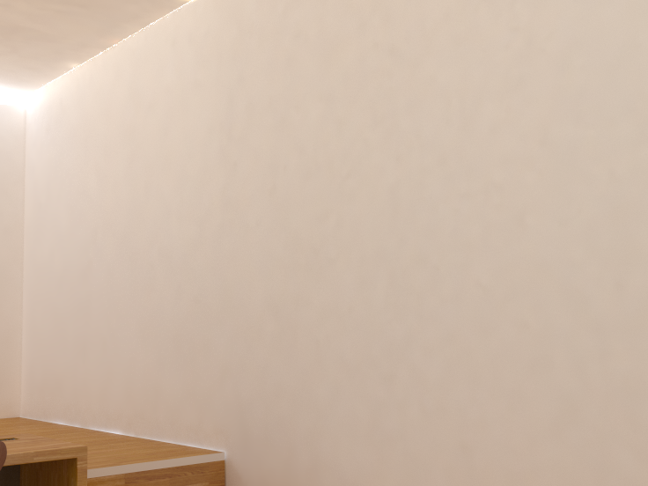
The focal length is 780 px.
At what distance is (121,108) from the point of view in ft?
21.0

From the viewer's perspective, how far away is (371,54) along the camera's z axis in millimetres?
4152

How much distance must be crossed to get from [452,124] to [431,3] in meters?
0.64

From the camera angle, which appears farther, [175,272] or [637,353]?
[175,272]

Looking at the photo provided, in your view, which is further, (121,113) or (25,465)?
(121,113)

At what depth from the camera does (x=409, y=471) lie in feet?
12.2

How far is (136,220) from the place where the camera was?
6091 mm

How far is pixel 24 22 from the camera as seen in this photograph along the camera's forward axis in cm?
617

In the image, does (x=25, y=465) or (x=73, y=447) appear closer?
(x=73, y=447)

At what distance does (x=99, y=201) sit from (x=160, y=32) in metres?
1.54

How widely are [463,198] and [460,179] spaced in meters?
0.09

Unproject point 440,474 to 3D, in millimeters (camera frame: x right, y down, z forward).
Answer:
(543, 1076, 3579)

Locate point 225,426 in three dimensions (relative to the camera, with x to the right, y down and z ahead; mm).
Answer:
(-627, 1174, 4966)

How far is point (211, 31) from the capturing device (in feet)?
17.8

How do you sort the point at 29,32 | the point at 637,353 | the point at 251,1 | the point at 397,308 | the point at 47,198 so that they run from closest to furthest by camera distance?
the point at 637,353
the point at 397,308
the point at 251,1
the point at 29,32
the point at 47,198

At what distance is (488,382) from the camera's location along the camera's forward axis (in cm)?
341

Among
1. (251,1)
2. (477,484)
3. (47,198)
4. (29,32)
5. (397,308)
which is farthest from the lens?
(47,198)

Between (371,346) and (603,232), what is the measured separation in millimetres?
1400

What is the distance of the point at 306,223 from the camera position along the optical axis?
14.7 feet

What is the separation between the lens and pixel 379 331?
396 centimetres

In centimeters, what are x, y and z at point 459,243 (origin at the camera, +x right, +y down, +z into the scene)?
(63, 0, 360)

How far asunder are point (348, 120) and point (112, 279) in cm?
295

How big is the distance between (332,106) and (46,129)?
427 cm
